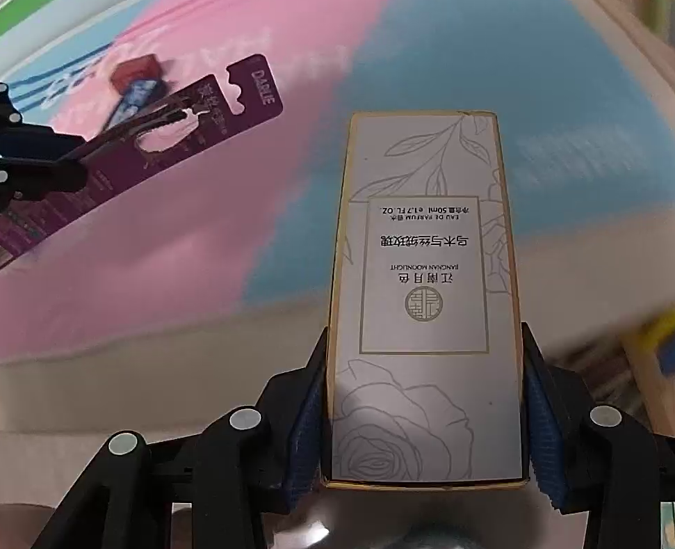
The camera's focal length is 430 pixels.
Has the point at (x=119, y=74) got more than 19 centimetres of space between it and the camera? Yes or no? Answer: yes
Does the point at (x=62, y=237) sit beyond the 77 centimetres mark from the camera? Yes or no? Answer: no
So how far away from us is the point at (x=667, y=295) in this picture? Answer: About 21.4 centimetres.
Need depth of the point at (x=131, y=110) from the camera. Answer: The camera is 36.5 centimetres from the point at (x=131, y=110).
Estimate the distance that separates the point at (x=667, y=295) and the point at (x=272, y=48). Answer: Around 41.1 centimetres.
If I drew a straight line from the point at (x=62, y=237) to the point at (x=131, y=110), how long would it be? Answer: That's roughly 13.8 centimetres.
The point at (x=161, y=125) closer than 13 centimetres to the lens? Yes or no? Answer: no
